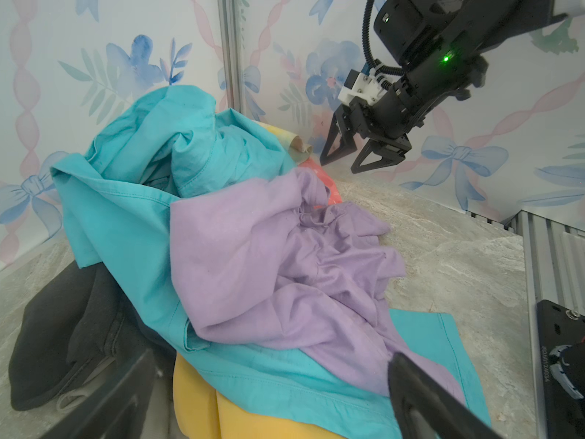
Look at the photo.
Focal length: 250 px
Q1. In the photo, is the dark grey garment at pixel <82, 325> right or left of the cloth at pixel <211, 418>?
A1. Left.

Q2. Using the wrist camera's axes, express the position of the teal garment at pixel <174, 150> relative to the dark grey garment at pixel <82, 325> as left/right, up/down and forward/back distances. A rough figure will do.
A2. Right 104 millimeters, then up 166 millimeters, then back 18 millimeters.

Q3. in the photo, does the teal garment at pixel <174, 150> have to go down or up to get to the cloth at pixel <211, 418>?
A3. Down.

